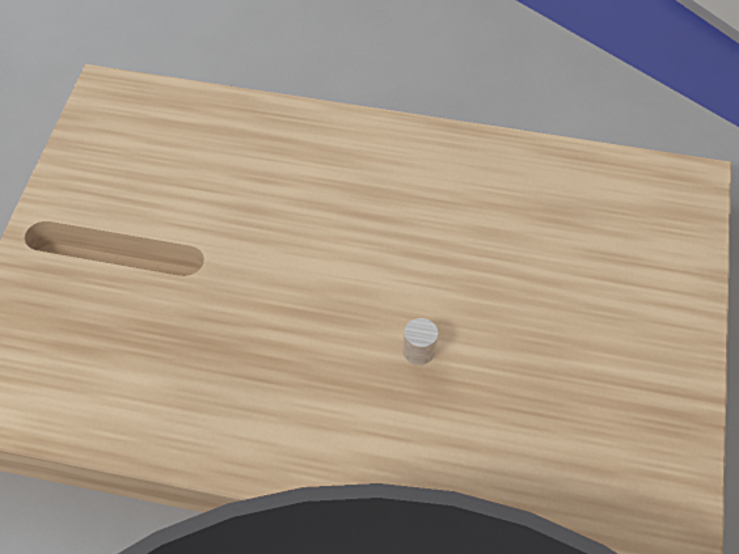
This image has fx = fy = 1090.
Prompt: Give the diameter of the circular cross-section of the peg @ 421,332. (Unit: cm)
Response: 0.8 cm.

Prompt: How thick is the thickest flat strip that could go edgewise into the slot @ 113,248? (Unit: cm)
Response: 1.0 cm.

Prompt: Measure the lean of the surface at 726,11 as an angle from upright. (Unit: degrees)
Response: 90°.

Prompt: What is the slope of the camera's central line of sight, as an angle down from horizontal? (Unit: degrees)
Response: 54°.

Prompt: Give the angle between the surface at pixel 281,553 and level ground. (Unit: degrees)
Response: 67°.

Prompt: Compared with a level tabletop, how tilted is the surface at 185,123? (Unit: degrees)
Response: 0°.

